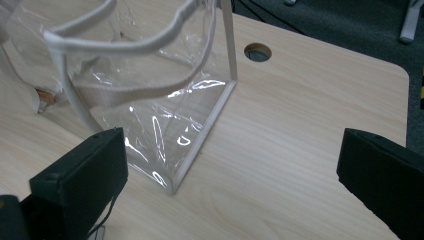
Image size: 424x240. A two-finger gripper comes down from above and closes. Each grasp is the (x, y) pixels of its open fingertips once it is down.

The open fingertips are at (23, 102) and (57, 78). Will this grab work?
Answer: Yes

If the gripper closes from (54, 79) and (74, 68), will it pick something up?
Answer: No

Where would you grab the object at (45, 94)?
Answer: [[22, 106], [66, 84]]

